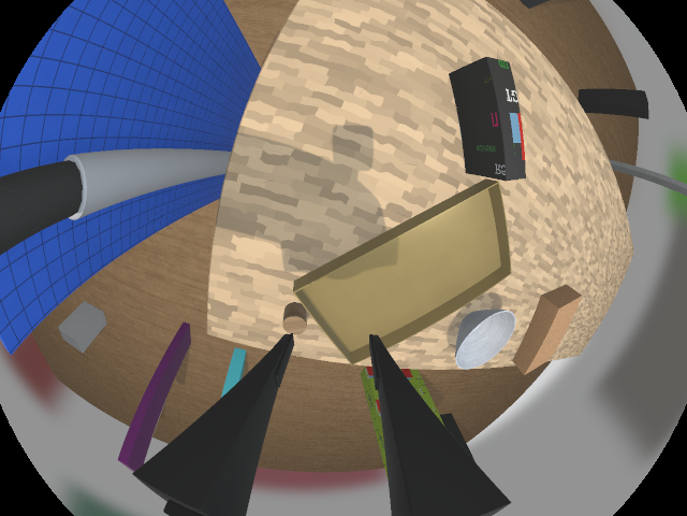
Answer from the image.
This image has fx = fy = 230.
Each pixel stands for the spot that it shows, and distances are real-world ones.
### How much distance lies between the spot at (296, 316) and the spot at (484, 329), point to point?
12.1 inches.

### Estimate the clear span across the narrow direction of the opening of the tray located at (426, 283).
5.4 inches.

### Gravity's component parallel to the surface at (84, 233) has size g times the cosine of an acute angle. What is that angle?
0°.

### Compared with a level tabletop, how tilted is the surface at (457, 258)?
0°.

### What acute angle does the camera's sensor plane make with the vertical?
65°.

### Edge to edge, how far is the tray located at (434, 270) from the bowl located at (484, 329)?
1.1 inches.

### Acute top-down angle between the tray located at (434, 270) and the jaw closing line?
27°.

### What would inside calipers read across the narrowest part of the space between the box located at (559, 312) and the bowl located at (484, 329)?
5.5 inches.

